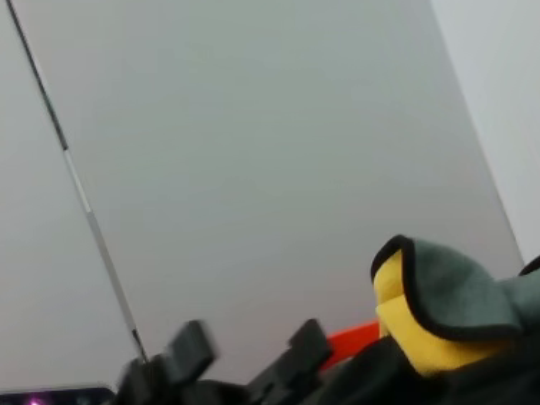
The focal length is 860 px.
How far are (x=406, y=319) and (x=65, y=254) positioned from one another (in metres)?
0.340

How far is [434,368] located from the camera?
573 mm

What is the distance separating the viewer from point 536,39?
0.762 m

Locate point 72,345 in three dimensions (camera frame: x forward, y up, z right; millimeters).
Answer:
(788, -127, -176)

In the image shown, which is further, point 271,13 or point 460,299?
point 271,13

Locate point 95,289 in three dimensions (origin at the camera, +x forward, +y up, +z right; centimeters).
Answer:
(79.4, -7.9, -15.8)

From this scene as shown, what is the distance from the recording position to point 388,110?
2.822 ft

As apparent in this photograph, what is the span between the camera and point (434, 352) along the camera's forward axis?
0.576 m

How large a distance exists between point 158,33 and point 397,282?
1.159ft

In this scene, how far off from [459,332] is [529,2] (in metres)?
0.341

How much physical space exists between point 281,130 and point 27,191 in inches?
9.46

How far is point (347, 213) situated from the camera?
84.5 centimetres

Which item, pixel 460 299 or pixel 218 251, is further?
pixel 218 251

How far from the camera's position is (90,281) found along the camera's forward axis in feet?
2.603

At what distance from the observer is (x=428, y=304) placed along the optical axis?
0.574m

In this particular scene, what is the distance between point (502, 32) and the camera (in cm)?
79.9
